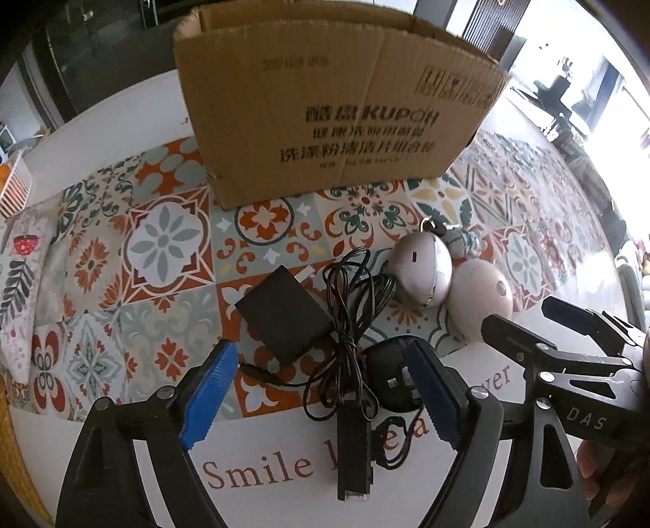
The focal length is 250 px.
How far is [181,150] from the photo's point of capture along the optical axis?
8.70 inches

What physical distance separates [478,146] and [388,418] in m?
0.381

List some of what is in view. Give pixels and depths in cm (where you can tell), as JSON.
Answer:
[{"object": "black stick", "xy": [354, 451], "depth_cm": 12.2}, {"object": "cardboard box", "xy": [325, 110], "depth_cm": 12.9}, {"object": "black power adapter", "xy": [280, 313], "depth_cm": 14.8}, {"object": "printed cloth", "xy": [24, 276]}, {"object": "metallic egg-shaped case", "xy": [423, 268], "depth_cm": 16.8}]

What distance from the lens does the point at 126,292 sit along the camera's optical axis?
163mm

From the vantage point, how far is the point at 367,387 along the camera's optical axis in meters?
0.140

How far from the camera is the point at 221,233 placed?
19.0cm

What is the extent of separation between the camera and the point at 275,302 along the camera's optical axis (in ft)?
0.491

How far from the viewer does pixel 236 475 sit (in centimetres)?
12.8

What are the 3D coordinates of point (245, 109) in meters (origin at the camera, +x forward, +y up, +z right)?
(0.113, 0.094, -0.043)

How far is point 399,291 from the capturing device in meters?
0.175

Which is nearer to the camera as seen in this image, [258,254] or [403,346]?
[403,346]

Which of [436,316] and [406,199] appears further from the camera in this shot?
[406,199]

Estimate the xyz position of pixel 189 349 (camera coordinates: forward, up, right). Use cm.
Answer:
(15.7, -5.3, -9.6)

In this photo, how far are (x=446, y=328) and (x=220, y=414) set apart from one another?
186mm

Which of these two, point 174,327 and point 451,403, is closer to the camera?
point 451,403

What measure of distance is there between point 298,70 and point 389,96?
0.204 ft

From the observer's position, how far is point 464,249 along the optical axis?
0.616 feet

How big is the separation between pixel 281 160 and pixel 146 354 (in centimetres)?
17.7
